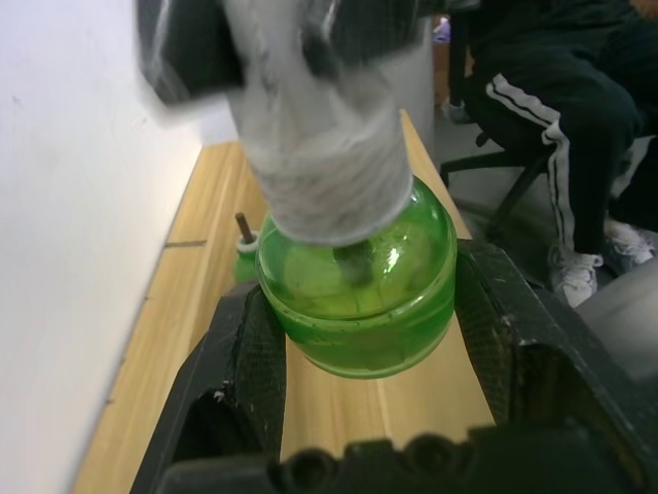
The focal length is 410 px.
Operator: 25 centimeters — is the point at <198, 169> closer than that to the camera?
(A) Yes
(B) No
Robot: B
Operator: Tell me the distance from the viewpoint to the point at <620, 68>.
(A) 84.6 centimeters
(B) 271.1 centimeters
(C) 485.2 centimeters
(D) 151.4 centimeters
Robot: A
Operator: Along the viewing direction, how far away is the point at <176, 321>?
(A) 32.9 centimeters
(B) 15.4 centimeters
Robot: A
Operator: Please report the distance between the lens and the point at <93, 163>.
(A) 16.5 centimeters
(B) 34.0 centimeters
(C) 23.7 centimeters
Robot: B
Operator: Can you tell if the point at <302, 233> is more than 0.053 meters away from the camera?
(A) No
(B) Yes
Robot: B
